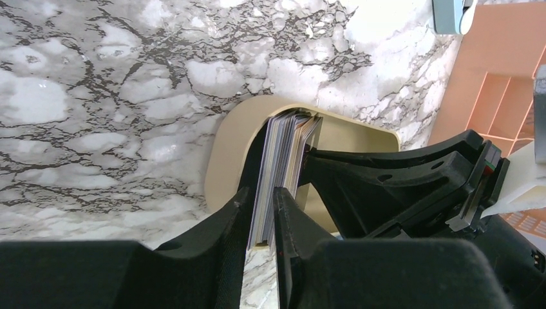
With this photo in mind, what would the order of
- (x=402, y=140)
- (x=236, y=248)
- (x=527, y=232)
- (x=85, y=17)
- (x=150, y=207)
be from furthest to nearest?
1. (x=527, y=232)
2. (x=402, y=140)
3. (x=150, y=207)
4. (x=85, y=17)
5. (x=236, y=248)

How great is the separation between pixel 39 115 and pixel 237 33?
11.3cm

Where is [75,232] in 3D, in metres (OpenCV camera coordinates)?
(-0.111, 0.041, 0.153)

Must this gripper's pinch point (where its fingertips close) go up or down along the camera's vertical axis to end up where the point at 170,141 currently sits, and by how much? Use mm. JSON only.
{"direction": "up", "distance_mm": 29}

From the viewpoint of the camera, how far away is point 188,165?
0.602 ft

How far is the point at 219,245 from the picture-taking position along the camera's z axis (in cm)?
7.4

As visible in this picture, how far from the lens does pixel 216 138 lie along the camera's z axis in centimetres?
18.2

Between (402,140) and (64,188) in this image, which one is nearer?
(64,188)

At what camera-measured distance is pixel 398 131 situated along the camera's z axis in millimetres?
351

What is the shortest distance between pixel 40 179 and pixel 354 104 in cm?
24.6

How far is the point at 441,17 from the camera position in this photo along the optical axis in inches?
12.07

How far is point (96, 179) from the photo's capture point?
151 mm

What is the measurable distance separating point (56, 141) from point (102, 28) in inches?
2.33

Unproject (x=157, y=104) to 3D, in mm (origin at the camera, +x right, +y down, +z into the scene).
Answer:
(-67, -30, 158)

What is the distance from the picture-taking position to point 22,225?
137 millimetres

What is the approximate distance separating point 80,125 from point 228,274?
112mm

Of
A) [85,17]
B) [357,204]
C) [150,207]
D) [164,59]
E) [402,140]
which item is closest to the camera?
[85,17]

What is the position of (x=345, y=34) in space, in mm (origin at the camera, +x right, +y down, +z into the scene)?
(59, -104, 234)

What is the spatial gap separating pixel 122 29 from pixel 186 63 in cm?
3.5

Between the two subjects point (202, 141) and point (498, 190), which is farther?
point (202, 141)

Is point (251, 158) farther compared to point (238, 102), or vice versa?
point (238, 102)

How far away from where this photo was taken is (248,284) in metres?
0.266

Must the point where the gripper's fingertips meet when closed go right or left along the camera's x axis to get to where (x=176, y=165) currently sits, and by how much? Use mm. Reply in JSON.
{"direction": "left", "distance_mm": 56}

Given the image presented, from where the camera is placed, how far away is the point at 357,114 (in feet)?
0.928

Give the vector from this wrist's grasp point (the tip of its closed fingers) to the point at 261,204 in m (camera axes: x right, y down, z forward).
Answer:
(-0.002, 0.010, 0.020)

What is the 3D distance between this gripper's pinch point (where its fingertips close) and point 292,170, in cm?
3.1

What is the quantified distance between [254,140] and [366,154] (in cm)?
9.6
